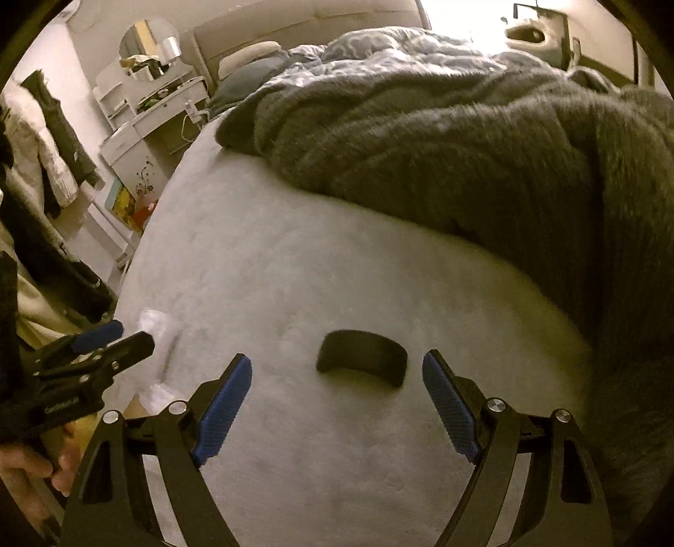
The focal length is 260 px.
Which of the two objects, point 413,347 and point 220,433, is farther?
point 413,347

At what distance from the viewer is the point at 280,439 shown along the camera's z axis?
0.121 metres

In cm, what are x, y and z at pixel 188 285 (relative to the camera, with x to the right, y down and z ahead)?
(-14.1, 0.2, 21.7)

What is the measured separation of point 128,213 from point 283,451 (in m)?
1.735

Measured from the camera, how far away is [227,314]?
184 millimetres

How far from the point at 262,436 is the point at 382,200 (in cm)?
17.8

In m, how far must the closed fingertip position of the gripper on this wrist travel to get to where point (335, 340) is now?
0.008

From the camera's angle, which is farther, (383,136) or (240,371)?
(383,136)

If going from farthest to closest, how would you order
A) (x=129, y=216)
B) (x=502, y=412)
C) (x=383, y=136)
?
(x=129, y=216)
(x=383, y=136)
(x=502, y=412)

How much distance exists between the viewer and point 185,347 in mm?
175

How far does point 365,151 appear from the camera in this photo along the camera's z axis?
17.7cm

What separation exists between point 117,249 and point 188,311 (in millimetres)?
1438

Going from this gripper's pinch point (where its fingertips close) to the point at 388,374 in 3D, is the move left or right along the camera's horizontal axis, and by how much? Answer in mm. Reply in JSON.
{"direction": "right", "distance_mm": 25}

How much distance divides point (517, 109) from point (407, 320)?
0.473ft

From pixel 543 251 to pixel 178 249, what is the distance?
1.103ft

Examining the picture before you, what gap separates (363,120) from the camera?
0.196 meters

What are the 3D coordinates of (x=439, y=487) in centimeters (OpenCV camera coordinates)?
(4.9, 9.8, 8.8)

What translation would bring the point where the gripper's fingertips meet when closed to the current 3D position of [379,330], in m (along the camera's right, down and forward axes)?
(0.024, -0.009, 0.016)

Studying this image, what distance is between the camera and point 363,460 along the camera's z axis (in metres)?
0.106

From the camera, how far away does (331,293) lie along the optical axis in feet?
0.557

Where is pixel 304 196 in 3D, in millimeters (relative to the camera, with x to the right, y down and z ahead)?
(-31, -85, 243)

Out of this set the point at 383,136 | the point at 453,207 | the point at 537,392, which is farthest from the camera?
the point at 383,136

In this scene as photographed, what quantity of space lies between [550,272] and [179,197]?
485 millimetres

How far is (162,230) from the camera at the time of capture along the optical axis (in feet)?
1.020

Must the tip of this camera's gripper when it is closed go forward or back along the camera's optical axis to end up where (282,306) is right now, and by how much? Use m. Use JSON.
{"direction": "forward", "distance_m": 0.045}

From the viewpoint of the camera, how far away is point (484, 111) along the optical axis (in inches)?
4.22

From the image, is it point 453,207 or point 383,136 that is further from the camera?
point 383,136
